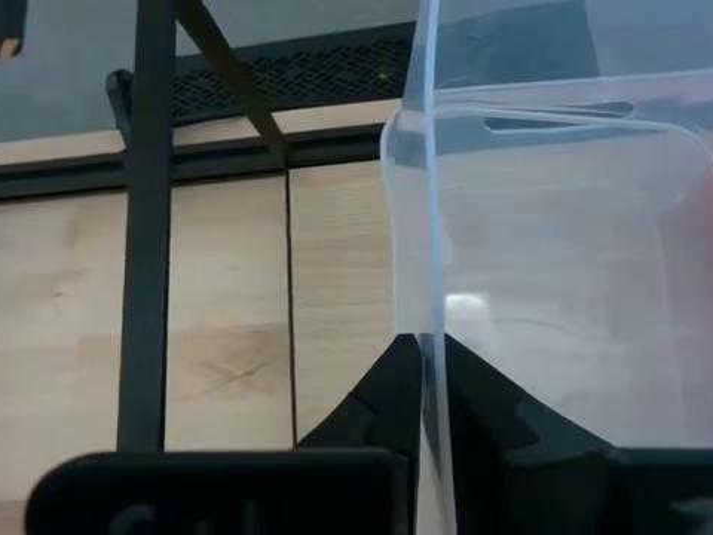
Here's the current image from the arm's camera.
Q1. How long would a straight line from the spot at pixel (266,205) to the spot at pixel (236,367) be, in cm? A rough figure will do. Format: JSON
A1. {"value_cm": 10}

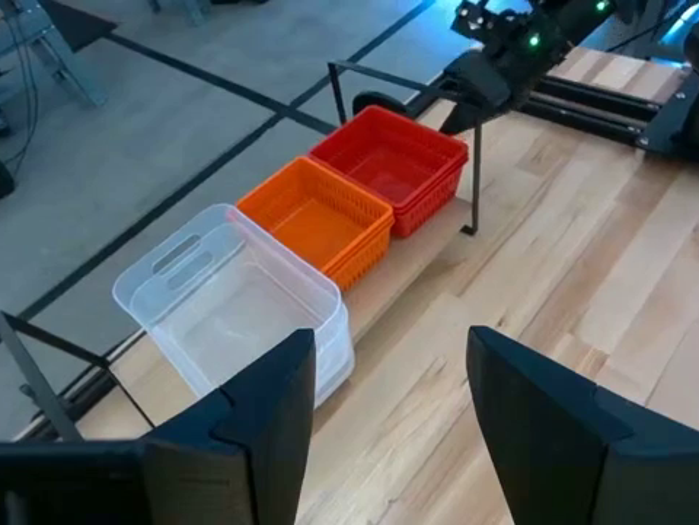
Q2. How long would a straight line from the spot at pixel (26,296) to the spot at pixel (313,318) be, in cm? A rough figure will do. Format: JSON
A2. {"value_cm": 193}

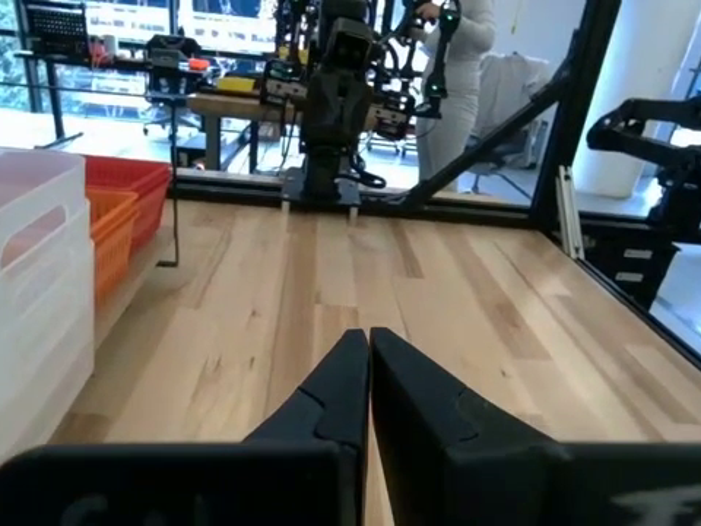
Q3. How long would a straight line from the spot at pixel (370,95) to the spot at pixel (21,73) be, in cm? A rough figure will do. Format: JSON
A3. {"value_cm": 405}

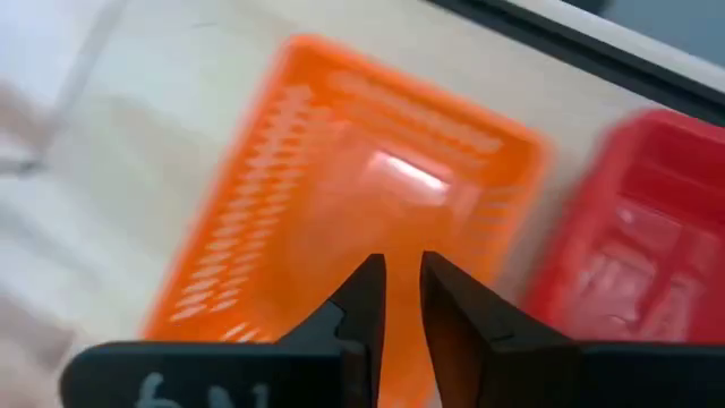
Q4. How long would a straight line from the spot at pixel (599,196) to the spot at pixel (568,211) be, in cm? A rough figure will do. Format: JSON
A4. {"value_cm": 6}

